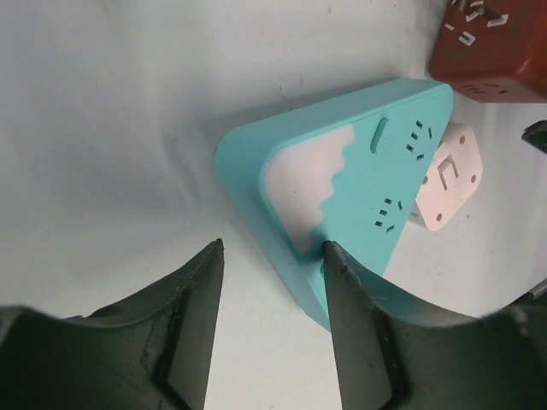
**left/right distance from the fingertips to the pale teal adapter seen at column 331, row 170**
Around 2.4 centimeters to the right.

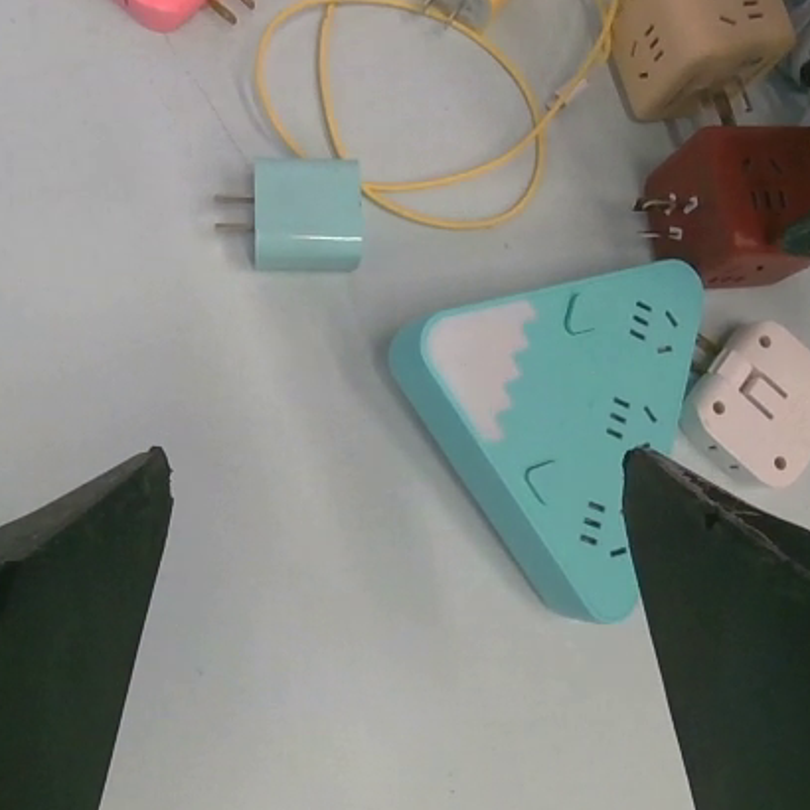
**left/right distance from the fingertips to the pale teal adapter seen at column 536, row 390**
Around 5.1 centimeters to the right.

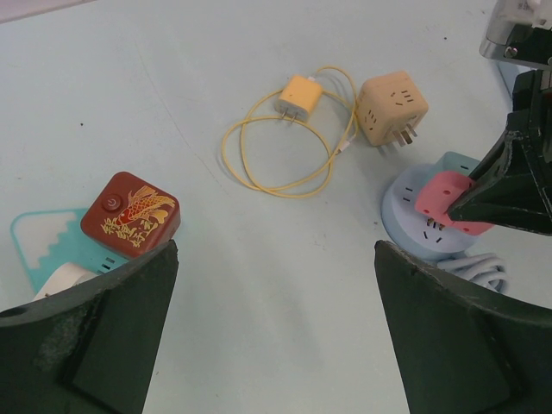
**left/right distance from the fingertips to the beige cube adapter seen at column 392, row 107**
Around 12.2 centimeters to the right.

